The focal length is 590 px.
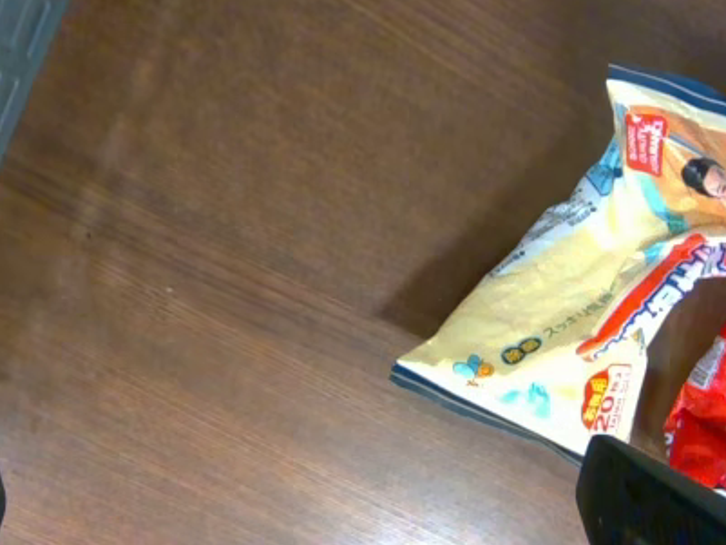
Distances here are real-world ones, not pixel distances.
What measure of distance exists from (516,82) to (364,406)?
19.3cm

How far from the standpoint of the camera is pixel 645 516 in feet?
0.275

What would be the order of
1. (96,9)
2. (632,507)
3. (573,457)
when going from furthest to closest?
(573,457) → (96,9) → (632,507)

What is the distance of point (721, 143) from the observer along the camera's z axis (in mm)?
259

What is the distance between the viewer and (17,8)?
211 mm

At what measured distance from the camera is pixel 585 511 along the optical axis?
0.100 m

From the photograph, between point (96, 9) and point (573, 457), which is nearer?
point (96, 9)

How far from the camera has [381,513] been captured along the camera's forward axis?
1.119 feet

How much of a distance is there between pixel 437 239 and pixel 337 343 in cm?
7.8

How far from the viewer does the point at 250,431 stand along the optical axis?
32.4 cm

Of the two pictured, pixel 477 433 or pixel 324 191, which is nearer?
pixel 324 191

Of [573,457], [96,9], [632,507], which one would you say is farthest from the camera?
[573,457]

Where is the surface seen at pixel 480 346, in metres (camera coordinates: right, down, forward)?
(0.056, 0.036, 0.294)

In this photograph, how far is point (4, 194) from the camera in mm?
288

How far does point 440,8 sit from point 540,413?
21.0 centimetres

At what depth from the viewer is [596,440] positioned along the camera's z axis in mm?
99

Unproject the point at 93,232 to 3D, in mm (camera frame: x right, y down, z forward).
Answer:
(-143, -21, 298)

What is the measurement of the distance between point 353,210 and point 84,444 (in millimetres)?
197

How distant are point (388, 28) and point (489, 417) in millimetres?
207

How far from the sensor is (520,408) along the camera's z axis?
0.965 ft

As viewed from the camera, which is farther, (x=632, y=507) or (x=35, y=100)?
(x=35, y=100)

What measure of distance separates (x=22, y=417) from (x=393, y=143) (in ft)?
0.825

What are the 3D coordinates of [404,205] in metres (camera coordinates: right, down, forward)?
(0.021, -0.036, 0.319)
